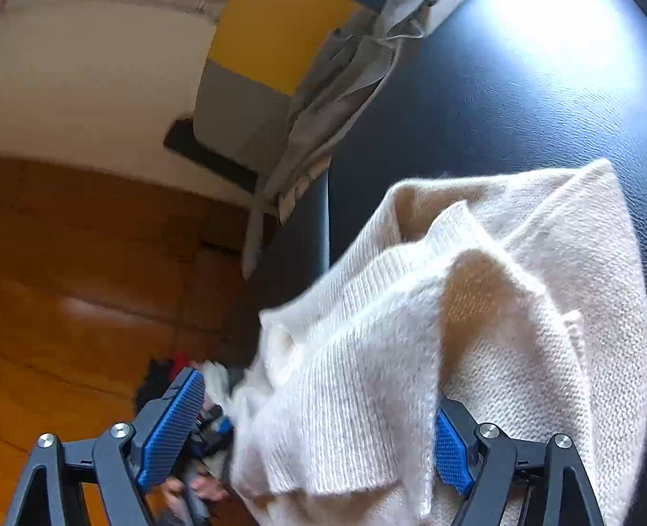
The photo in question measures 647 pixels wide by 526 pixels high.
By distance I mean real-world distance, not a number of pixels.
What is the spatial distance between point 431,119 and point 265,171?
969mm

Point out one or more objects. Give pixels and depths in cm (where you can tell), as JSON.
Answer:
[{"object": "cream knitted sweater", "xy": [515, 289]}, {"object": "grey garment", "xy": [341, 82], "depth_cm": 61.9}]

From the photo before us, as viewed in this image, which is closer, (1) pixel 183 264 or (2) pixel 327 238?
(2) pixel 327 238

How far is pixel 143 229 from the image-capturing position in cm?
130.6

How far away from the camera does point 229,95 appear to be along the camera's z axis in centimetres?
84.0

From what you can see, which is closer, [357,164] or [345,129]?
[357,164]

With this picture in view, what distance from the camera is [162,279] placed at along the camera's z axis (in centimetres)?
124.1

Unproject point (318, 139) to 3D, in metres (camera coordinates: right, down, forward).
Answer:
(-0.008, -0.313, 0.688)

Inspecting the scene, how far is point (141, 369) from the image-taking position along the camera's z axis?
1.013 meters

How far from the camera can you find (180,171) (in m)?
1.385

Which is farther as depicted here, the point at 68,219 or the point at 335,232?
the point at 68,219

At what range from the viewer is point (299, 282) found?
397 mm

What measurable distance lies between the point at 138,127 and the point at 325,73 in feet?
3.306

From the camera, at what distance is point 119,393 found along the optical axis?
0.912 meters

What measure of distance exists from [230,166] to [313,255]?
96.3 cm

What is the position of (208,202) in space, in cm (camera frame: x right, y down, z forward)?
(-65.6, -36.2, 156.2)

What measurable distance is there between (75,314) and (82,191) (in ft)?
2.461

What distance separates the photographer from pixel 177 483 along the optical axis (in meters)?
0.285
